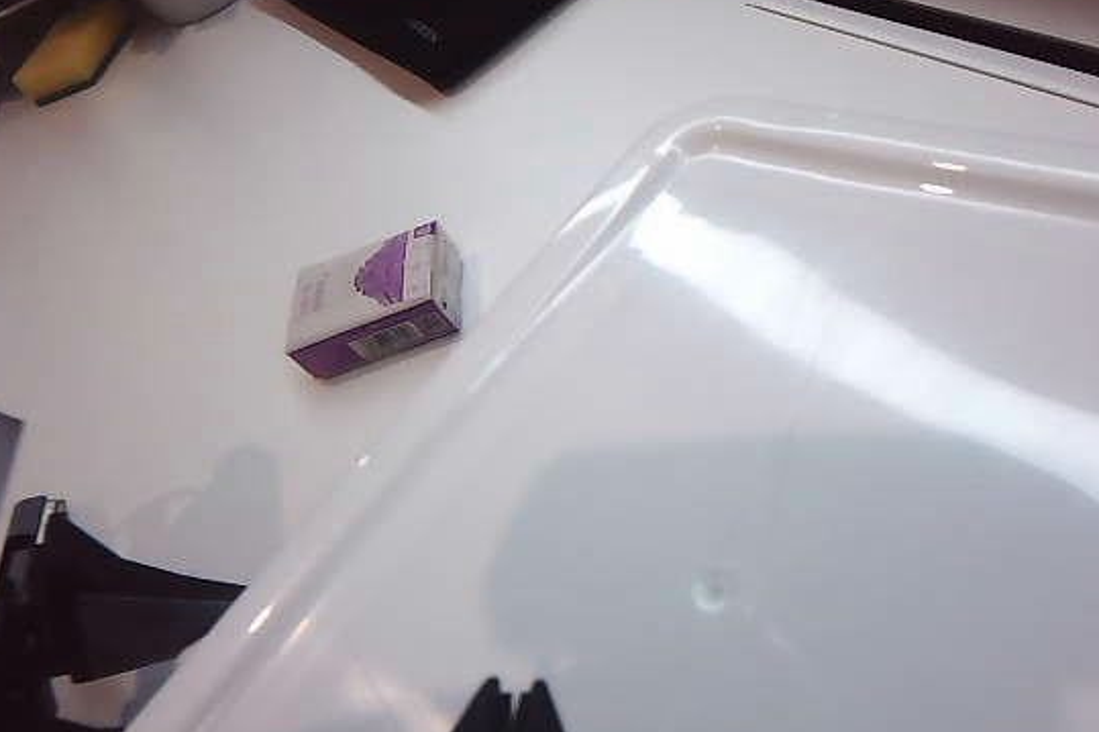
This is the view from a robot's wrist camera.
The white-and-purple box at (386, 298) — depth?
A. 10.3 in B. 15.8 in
B. 15.8 in
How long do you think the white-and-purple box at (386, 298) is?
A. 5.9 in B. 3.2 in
B. 3.2 in
